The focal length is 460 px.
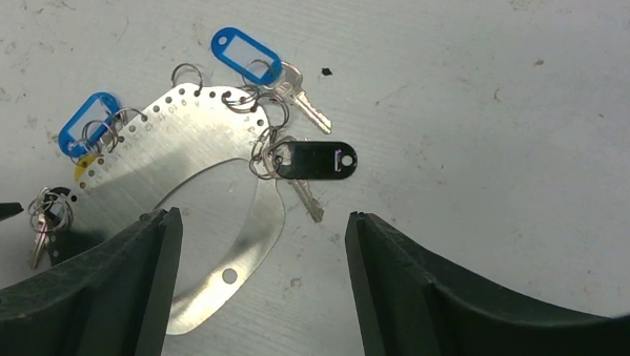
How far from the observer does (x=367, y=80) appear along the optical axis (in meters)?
0.271

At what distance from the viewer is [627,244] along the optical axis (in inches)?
10.06

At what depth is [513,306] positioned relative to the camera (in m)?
0.074

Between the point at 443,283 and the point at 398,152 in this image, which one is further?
the point at 398,152

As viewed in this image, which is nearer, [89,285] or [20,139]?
[89,285]

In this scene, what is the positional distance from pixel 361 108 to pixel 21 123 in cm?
22.3

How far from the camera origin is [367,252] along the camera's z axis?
0.405 ft

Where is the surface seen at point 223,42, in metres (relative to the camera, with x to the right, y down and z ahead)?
(-0.057, -0.085, 0.279)

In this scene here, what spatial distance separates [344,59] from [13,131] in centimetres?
22.3

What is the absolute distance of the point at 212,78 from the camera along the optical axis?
27.7 cm

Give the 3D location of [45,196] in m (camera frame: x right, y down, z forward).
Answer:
(-0.174, 0.012, 0.279)

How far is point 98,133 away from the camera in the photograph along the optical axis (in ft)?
0.916

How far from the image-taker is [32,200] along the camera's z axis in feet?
0.920

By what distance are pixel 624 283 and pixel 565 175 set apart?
0.062 metres

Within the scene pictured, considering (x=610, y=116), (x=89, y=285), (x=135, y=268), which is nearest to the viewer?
(x=89, y=285)

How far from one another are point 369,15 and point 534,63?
97mm

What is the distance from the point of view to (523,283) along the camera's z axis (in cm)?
25.7

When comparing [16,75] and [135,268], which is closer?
[135,268]

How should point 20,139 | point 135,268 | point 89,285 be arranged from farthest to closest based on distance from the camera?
1. point 20,139
2. point 135,268
3. point 89,285

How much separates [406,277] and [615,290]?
0.218m

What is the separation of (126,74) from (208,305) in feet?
0.507

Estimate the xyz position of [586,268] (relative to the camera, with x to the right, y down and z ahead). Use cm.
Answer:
(14.3, 4.8, 25.6)

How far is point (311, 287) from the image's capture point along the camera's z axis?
0.265 metres
